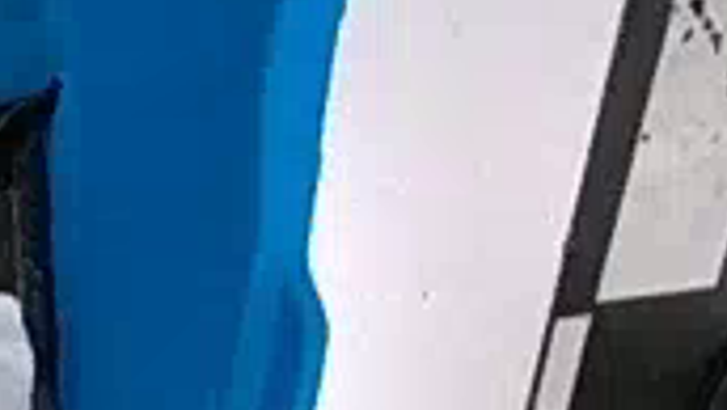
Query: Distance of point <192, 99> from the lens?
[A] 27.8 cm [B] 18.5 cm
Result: [B] 18.5 cm
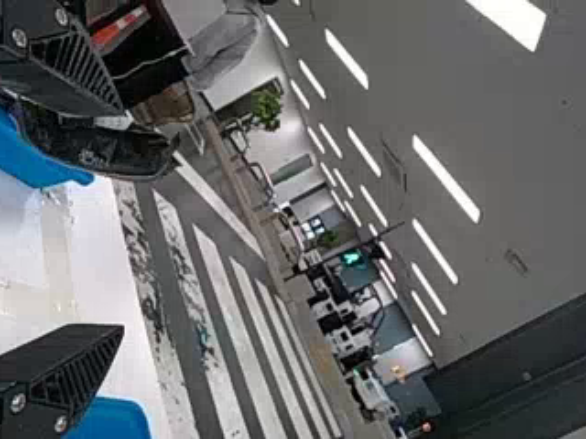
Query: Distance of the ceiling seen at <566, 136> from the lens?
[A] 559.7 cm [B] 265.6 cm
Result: [B] 265.6 cm
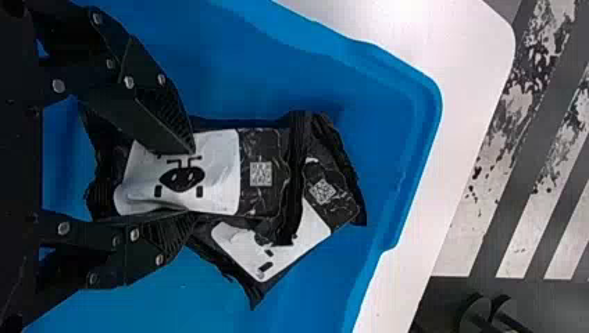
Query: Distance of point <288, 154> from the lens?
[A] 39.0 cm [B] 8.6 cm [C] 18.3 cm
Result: [C] 18.3 cm
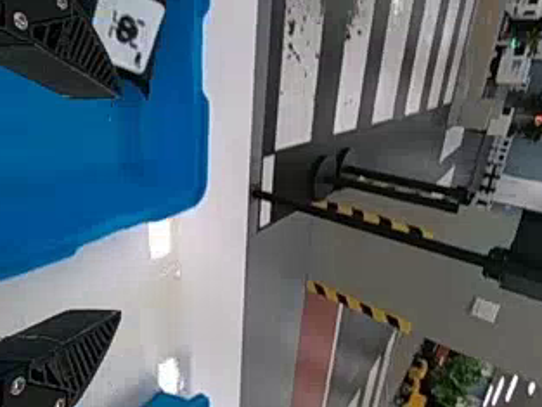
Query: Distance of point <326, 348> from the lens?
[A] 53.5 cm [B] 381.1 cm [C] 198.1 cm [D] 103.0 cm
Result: [B] 381.1 cm
